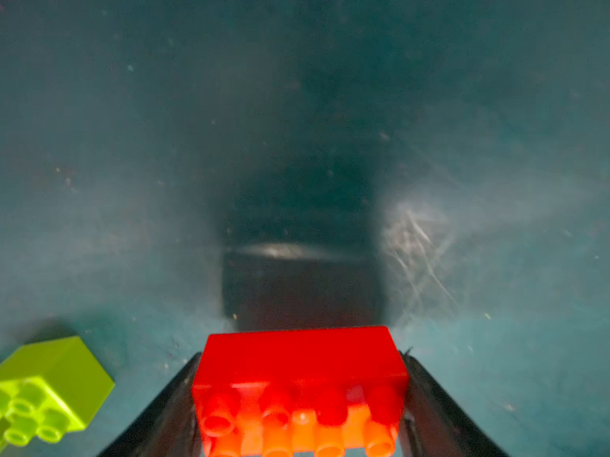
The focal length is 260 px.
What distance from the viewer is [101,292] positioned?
0.104 m

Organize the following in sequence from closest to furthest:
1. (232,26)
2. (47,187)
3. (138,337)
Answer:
(232,26) < (47,187) < (138,337)

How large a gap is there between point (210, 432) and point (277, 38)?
0.332 ft

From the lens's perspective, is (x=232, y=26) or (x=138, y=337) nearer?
(x=232, y=26)

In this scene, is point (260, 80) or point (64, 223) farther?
point (64, 223)

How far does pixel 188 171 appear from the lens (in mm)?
81

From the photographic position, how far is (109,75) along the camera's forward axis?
0.071 meters

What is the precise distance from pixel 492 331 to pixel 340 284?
0.203 feet

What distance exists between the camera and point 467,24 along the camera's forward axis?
62 mm

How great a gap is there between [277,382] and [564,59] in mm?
109

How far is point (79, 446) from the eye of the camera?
0.504 ft

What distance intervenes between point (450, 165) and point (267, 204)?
56 mm

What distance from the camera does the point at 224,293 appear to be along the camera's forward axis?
100 millimetres

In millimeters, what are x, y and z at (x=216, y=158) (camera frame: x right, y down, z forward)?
(-27, -20, 79)

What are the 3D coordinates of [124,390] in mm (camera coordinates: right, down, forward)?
(-87, 73, 129)

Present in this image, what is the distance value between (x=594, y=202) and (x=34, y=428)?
0.213m

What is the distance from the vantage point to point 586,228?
3.23 inches

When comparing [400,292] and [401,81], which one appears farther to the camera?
[400,292]

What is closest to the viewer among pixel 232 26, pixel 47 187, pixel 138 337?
pixel 232 26

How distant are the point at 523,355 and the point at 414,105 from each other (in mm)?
103

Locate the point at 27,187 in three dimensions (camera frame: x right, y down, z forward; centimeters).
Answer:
(-9.1, -1.3, 8.6)

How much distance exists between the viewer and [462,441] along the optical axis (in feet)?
0.197

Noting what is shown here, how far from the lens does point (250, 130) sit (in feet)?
0.246
